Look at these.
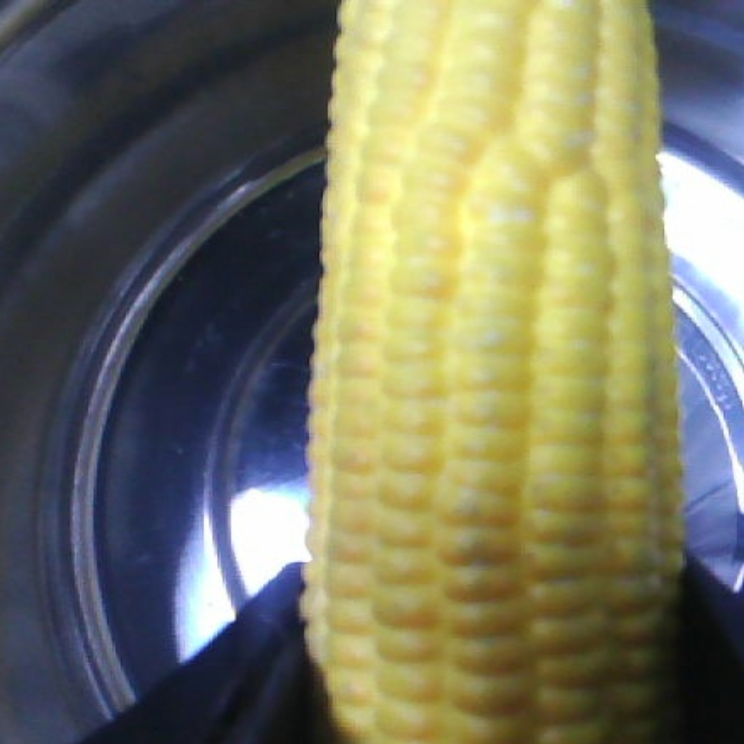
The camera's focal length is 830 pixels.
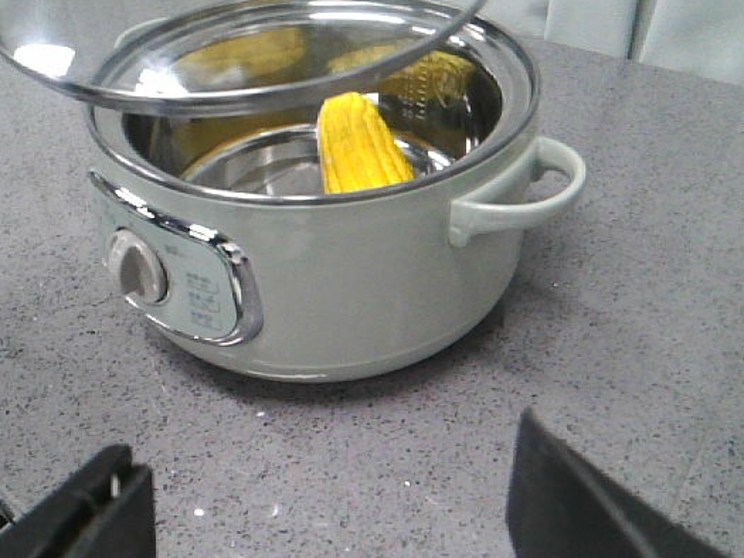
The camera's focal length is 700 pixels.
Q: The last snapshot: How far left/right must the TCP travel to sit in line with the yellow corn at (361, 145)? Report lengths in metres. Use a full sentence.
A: To be in line with the yellow corn at (361, 145), the fingertips should slide 0.022m to the right.
